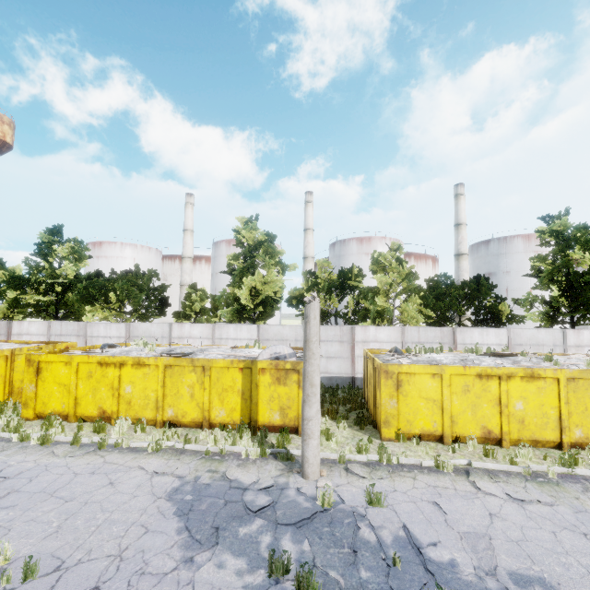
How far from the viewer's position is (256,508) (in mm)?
6434

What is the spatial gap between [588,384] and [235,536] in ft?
38.1

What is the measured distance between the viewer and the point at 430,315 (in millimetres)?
18391

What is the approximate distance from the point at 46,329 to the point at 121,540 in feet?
65.5

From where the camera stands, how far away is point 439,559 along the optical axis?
5172 millimetres

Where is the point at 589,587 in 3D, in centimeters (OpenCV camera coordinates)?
(471, 468, 472)

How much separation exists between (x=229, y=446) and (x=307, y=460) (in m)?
2.91

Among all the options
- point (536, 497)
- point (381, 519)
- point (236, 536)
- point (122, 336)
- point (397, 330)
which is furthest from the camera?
point (122, 336)

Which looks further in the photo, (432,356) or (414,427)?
(432,356)

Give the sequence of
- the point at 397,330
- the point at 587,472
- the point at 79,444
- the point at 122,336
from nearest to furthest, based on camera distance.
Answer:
the point at 587,472 → the point at 79,444 → the point at 397,330 → the point at 122,336

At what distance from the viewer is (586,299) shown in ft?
57.9

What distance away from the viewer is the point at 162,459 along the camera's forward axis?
8695 mm

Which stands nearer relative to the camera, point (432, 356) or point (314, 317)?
point (314, 317)

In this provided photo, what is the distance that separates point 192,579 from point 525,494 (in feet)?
25.0

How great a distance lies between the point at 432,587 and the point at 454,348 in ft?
47.1

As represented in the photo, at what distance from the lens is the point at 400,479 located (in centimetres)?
779

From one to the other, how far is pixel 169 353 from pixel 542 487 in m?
12.6

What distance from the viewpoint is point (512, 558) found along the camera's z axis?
5.29m

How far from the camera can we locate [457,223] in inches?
1817

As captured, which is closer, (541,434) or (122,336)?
(541,434)

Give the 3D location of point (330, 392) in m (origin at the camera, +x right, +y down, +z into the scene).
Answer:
(1.87, 5.13, 15.55)

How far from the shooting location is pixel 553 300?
18.2m

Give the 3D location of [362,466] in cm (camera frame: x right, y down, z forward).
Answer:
(193, 488, 841)
